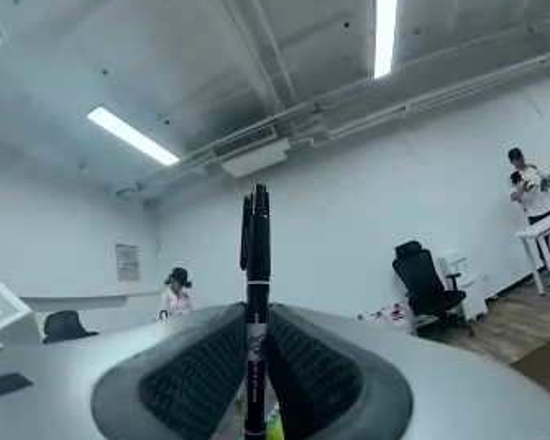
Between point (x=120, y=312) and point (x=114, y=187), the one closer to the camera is point (x=120, y=312).
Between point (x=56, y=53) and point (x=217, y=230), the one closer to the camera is point (x=56, y=53).
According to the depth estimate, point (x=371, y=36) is 8.9 feet from the camera.
